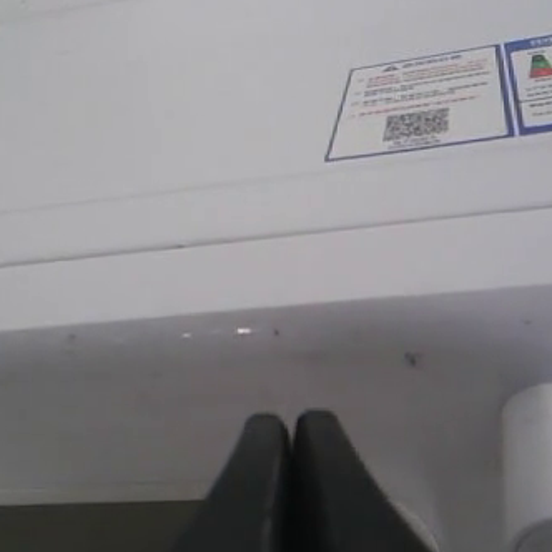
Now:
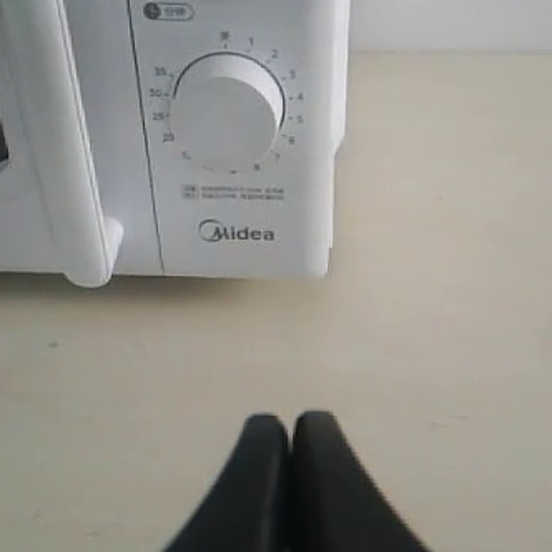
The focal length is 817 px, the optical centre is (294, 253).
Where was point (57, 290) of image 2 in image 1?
out of view
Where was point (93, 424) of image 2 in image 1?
out of view
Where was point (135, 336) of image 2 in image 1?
out of view
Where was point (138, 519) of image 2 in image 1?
out of view
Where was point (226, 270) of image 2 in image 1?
out of view
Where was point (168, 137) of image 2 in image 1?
out of view
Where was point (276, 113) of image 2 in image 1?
out of view
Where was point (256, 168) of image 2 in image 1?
out of view
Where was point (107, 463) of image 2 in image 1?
out of view
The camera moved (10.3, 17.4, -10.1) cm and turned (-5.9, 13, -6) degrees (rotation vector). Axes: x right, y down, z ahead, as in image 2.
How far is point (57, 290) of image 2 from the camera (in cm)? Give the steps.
Match in image 1: out of view, so can't triangulate
Depth by eye ≈ 42.6 cm
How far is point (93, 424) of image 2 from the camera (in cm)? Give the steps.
Match in image 1: out of view, so can't triangulate
Depth by eye ≈ 35.3 cm
